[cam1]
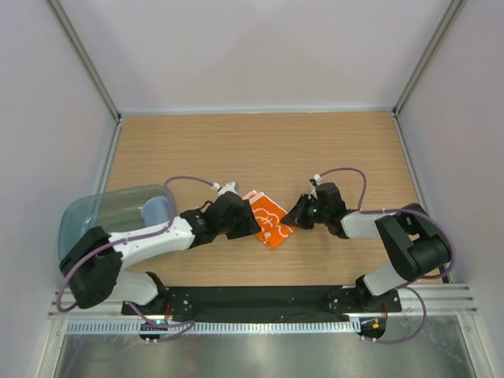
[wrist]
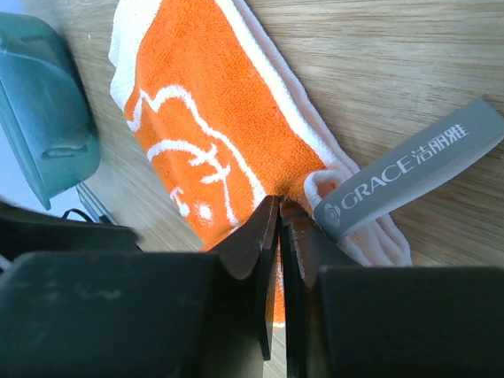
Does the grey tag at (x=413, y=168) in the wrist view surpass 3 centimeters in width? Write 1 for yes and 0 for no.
0
